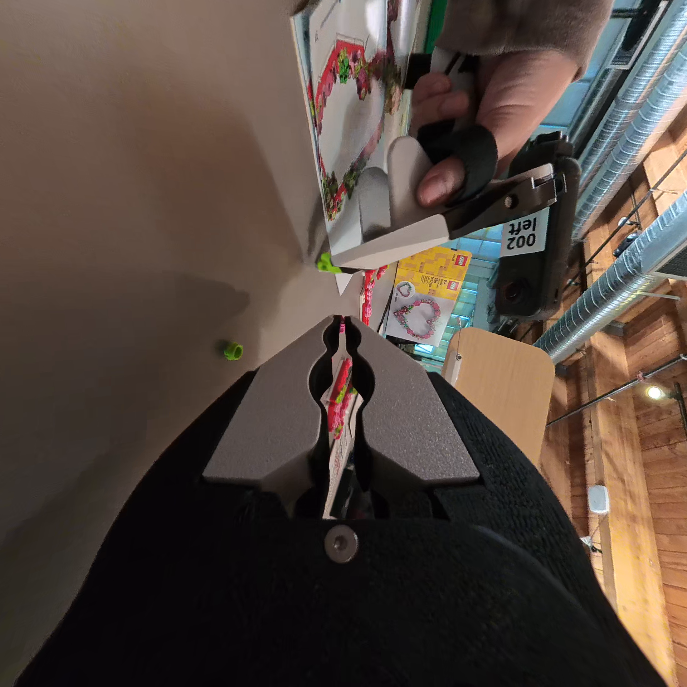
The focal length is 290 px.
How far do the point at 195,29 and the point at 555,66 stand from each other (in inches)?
6.97

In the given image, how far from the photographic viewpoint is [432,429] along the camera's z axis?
2.98 inches

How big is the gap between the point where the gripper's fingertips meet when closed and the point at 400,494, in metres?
0.10

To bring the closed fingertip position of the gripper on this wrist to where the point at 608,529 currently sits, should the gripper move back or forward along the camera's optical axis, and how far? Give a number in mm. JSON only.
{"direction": "forward", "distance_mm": 2565}

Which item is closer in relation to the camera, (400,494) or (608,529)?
(400,494)

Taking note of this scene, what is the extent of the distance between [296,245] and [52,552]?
0.14 m

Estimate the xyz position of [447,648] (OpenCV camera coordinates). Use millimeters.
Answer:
(14, 42, 39)

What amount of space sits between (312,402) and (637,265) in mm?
3695

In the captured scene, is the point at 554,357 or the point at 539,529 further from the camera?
the point at 554,357

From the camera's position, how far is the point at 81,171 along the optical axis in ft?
0.19

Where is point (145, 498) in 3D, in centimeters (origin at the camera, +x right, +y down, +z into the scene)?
(-4.2, 3.3, 6.1)

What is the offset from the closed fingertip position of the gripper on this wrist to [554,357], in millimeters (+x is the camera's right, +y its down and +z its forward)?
(2818, 203, 3704)

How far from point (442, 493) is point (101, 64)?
110 millimetres

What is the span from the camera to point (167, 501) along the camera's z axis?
60 mm

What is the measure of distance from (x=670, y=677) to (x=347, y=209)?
164.61 inches

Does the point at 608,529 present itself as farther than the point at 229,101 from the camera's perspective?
Yes

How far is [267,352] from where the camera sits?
154 mm

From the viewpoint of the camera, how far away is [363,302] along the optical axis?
0.35m

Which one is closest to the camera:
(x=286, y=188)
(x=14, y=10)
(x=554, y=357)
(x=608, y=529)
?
(x=14, y=10)

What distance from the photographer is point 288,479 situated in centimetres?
6.7

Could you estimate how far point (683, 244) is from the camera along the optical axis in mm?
2155

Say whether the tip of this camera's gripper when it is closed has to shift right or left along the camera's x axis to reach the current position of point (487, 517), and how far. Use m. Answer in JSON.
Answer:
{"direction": "right", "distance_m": 0.029}

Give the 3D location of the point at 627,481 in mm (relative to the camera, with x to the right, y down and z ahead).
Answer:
(2862, 1388, 2909)

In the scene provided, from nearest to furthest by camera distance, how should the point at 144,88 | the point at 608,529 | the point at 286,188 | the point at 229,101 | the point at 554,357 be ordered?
the point at 144,88
the point at 229,101
the point at 286,188
the point at 608,529
the point at 554,357

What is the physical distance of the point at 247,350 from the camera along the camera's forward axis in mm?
133

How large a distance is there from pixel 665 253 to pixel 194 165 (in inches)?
135.66

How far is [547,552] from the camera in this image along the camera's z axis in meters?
0.05
